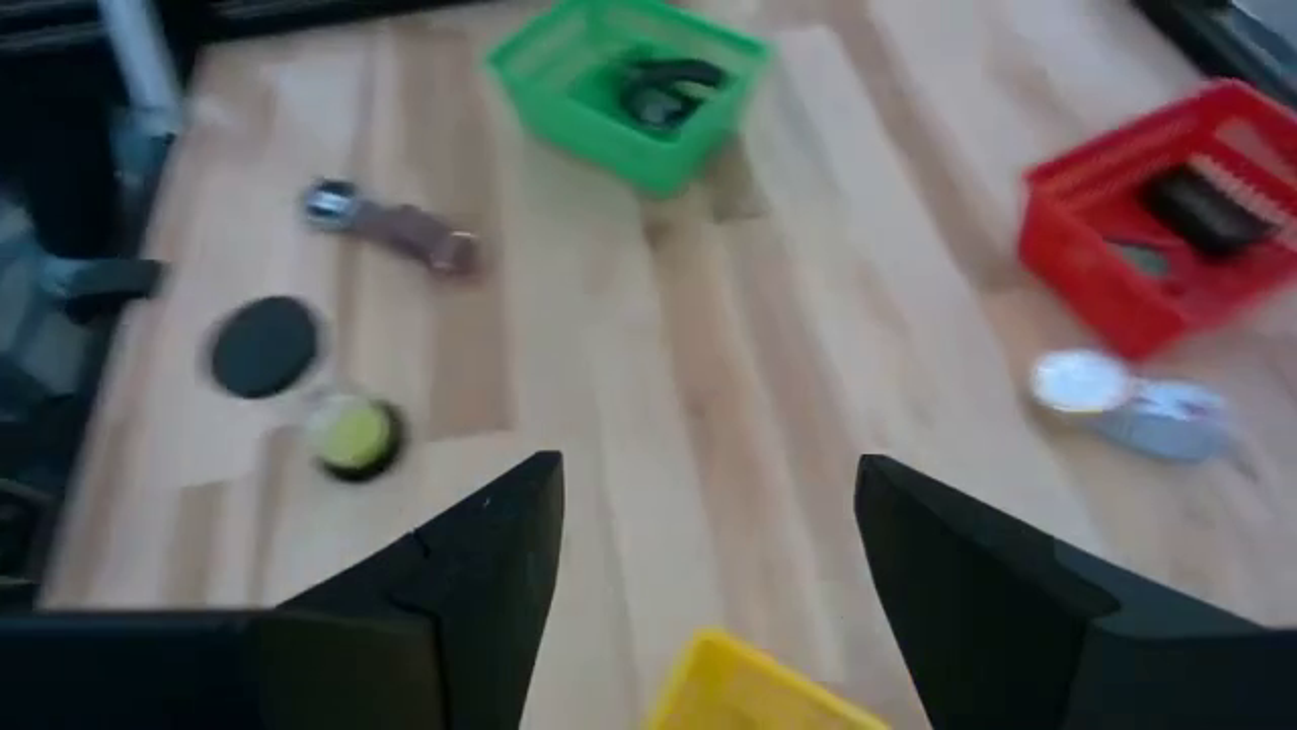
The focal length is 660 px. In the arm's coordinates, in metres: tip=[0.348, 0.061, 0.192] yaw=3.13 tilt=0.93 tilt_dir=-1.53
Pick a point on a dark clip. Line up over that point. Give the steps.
Dark clip: at (659, 82)
Spot straight below the gripper: (707, 643)
Error right in the picture ≈ -0.014 m
Error up in the picture ≈ 0.350 m
Picture right, in the arm's axes = (cos(yaw), sin(yaw)) = (cos(3.13), sin(3.13)) = (-1.000, 0.012)
Picture up, in the arm's axes = (-sin(yaw), cos(yaw)) = (-0.012, -1.000)
Move = error right · picture right + error up · picture up = -0.014 · (-1.000, 0.012) + 0.350 · (-0.012, -1.000) = (0.010, -0.350) m
Goal = tip + move = (0.348, 0.061) + (0.010, -0.350) = (0.358, -0.289) m
Length of the move = √(0.010² + (-0.350)²) = 0.350 m
Lined up before the move (within 0.02 m)? 0.350 ≥ 0.02, so no
